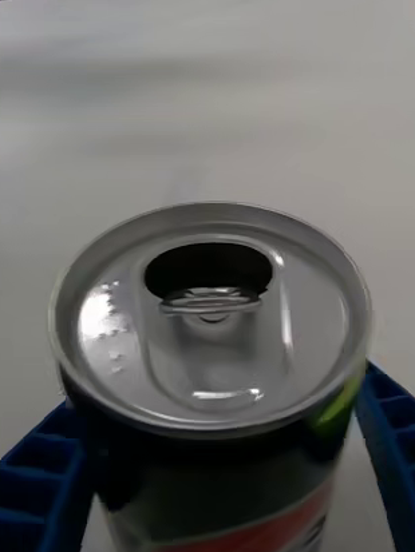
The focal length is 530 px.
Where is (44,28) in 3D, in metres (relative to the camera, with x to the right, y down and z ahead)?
(-0.175, -0.265, 0.548)

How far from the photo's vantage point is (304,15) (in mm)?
577

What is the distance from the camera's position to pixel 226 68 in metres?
0.447

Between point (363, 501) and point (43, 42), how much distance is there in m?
0.510

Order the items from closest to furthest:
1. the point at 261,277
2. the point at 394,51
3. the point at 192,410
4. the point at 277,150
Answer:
the point at 192,410 < the point at 261,277 < the point at 277,150 < the point at 394,51

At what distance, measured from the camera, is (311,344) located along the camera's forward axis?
0.260ft

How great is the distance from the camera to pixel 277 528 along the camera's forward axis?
0.291ft

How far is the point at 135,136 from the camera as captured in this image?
35.1cm

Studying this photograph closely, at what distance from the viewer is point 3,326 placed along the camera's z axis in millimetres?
223

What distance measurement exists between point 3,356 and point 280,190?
0.168 meters

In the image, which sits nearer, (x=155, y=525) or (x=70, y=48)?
(x=155, y=525)

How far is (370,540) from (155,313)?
114 mm

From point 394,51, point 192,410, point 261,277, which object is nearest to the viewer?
point 192,410

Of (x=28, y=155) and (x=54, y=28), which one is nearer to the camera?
(x=28, y=155)

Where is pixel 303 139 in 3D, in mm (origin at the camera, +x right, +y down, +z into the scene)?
(64, -91, 342)

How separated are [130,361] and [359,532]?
115 mm

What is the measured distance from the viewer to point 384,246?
0.840ft

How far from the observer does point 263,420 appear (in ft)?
0.232

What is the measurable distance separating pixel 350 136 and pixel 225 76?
0.141m

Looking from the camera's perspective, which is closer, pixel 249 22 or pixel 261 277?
pixel 261 277

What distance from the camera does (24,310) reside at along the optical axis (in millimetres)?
230

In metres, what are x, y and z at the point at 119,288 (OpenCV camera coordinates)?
(-0.015, 0.002, 0.090)
